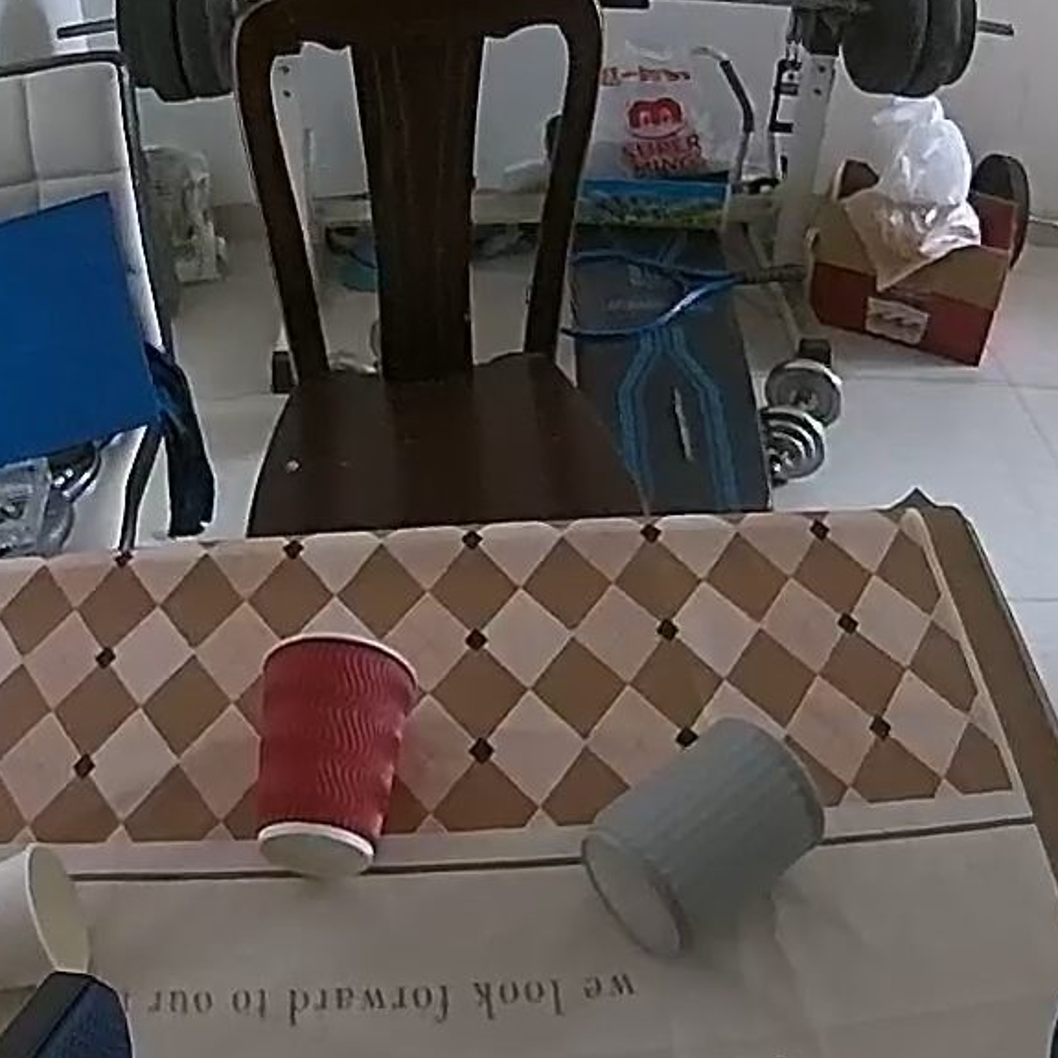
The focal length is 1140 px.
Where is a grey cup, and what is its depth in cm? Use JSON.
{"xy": [703, 832], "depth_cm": 54.4}
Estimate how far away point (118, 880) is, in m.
0.590
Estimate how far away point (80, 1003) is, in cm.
10.1
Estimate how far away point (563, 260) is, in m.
1.358
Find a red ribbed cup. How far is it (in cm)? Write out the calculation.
Location: (332, 753)
Endpoints: (327, 878), (339, 634)
Size in the image = sqrt((339 - 327)^2 + (878 - 634)^2) = 244 px
Physical size: about 13.1 cm
Distance from the camera = focal length * physical size / size in the image = 1140 * 13.1 / 244 = 61.2 cm
